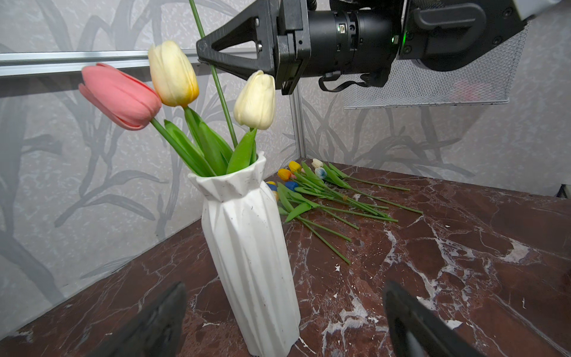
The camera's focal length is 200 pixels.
Q: I want to know how far point <149, 19> is from the camera.
A: 46 centimetres
Q: ok so point <492, 114> and point <445, 284>, which one is further away from the camera in this shot
A: Point <492, 114>
Q: What's the depth to point <300, 337>?
A: 27 centimetres
Q: Point <135, 233> is how far from the camera?
A: 50 centimetres
Q: What's the camera depth reading for point <213, 180>?
A: 16 centimetres
Q: Under 30 centimetres from the camera, point <343, 193>? (yes/no)
A: No
